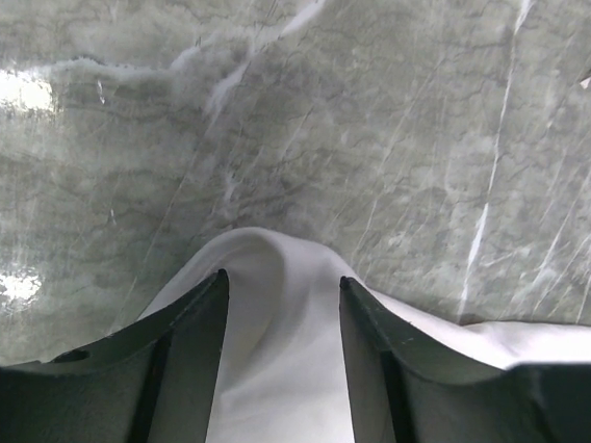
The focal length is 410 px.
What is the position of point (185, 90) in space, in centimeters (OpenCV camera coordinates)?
(-3.6, -4.3, 13.6)

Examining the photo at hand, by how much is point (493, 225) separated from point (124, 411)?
0.195 meters

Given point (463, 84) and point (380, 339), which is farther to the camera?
point (463, 84)

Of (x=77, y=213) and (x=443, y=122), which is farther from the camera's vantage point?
(x=443, y=122)

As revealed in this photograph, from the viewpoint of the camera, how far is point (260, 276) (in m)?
0.154

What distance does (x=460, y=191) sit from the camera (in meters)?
0.193

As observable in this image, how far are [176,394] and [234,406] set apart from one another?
3.27 inches

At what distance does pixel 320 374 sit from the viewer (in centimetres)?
17.4

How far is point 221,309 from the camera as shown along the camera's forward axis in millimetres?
136

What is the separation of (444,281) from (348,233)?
6.5 centimetres

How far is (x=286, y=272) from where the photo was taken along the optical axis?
0.507 feet

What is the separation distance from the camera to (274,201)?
15.7 cm

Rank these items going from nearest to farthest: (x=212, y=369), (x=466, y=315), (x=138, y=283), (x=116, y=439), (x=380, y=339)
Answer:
(x=116, y=439)
(x=380, y=339)
(x=212, y=369)
(x=138, y=283)
(x=466, y=315)

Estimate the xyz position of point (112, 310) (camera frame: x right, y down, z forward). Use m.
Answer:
(-0.065, 0.032, 0.143)

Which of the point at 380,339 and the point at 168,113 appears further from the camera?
the point at 168,113

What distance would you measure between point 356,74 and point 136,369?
0.131m

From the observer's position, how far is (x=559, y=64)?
0.651 feet

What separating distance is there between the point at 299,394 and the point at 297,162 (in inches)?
3.86

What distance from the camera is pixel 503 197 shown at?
20.5 cm

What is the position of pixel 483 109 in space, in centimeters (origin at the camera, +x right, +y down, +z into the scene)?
(8.6, -5.1, 18.6)

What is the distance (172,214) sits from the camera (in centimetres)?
14.3

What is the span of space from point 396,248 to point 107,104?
130 mm

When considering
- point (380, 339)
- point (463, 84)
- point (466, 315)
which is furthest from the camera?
point (466, 315)
